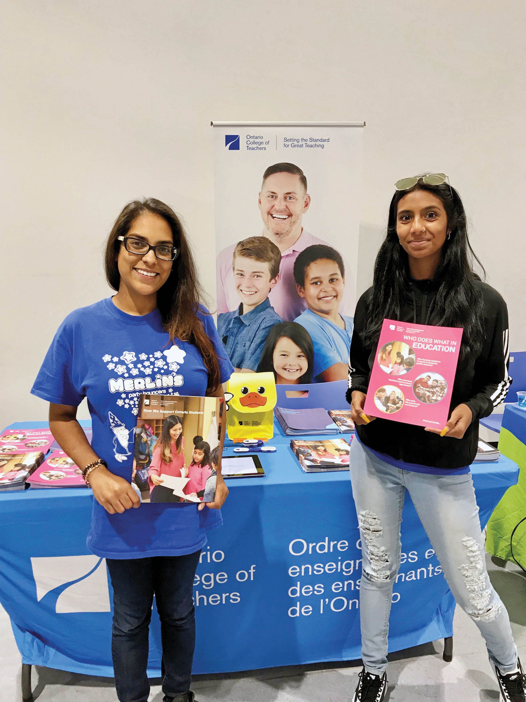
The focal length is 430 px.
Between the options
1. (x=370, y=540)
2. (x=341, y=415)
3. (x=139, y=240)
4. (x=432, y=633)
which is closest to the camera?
(x=139, y=240)

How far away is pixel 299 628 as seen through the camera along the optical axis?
156cm

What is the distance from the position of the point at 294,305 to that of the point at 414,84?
1.87 metres

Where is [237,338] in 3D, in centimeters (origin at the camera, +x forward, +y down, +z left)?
(296, -9, 18)

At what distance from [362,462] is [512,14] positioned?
12.0 ft

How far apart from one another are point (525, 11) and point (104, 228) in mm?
3455

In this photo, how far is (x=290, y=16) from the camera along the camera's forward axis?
9.64 ft

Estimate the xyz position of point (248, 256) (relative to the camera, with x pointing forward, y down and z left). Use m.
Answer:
(2.83, -0.62, 0.10)

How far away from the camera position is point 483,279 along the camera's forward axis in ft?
5.49

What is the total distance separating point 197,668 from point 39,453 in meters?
0.96

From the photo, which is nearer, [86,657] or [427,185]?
[427,185]

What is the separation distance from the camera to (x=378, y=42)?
3.05 metres

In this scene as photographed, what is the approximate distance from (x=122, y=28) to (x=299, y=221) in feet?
5.71

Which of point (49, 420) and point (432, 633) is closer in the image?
point (49, 420)

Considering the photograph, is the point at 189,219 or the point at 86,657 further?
the point at 189,219

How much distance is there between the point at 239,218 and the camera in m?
2.80

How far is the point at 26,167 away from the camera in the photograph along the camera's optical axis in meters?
2.96

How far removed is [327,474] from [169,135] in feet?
8.62

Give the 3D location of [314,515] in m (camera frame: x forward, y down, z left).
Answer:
(1.48, 0.57, -0.18)

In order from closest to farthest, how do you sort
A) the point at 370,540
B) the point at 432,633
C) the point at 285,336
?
the point at 370,540
the point at 432,633
the point at 285,336

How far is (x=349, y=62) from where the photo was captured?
305 centimetres

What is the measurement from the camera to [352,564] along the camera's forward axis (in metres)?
1.54

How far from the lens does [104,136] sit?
2979 millimetres
